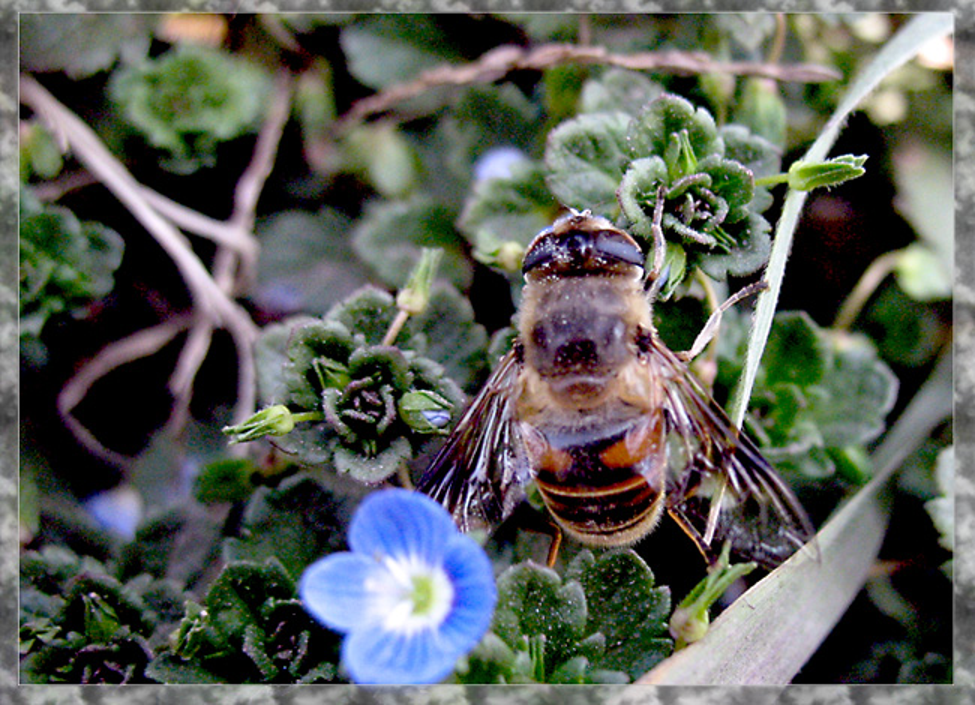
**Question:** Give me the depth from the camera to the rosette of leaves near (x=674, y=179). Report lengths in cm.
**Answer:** 6.2 cm

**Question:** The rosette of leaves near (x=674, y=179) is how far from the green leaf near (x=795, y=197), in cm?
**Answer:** 0.5 cm

